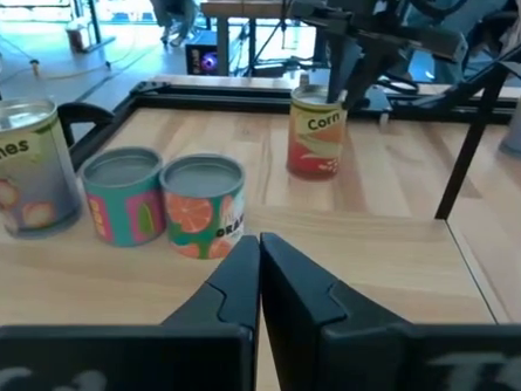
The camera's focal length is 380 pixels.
### For grasp planning: is the width of the orange can at x=203, y=207 less than 0.12 m?
a. No
b. Yes
b

### Give the horizontal direction the teal can at x=124, y=198 has to move in to be centred in the image.
a. left
b. right
b

### In the displayed image, does the corn can at x=316, y=136 lie down or up relative to the teal can at x=124, y=198?
a. down
b. up
b

### which way does the corn can at x=316, y=136 need to move to get to the teal can at x=124, y=198? left or right?
a. right
b. left
b

### Is the corn can at x=316, y=136 found to the left or right of the orange can at x=203, y=207 in this wrist-cam image?
a. right
b. left
a

### Does the corn can at x=316, y=136 lie farther from the camera than the orange can at x=203, y=207, or closer to it?
a. farther
b. closer
a

